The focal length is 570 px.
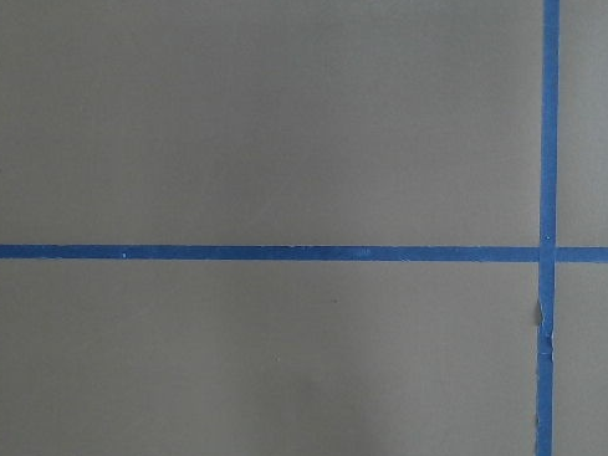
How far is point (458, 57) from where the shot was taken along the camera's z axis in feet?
1.239

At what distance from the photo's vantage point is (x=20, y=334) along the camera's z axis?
16.54 inches

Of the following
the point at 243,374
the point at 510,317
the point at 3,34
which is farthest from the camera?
the point at 3,34

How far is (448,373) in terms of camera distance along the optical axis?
0.375 meters

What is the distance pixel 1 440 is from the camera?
42.1cm

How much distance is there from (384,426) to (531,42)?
27.2 cm

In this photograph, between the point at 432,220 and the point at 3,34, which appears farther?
the point at 3,34

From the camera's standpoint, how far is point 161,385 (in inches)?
15.91

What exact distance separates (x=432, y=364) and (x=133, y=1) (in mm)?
321

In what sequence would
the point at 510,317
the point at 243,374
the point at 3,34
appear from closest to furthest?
1. the point at 510,317
2. the point at 243,374
3. the point at 3,34

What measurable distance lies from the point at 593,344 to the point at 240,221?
0.248 m

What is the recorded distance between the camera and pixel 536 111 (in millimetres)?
370

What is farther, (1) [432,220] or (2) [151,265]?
(2) [151,265]

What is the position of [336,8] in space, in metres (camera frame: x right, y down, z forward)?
(0.022, -0.147, 0.390)

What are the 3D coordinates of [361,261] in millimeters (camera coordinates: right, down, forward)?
(39, 23, 385)

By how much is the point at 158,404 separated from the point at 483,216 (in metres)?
0.257

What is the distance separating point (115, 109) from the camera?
41.2 cm

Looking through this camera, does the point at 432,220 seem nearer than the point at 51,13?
Yes

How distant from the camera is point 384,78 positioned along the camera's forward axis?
385 mm

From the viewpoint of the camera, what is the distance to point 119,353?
409 mm

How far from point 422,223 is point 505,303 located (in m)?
0.077

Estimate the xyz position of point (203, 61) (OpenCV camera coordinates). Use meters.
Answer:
(-0.068, -0.114, 0.403)

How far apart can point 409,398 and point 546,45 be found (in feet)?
0.818
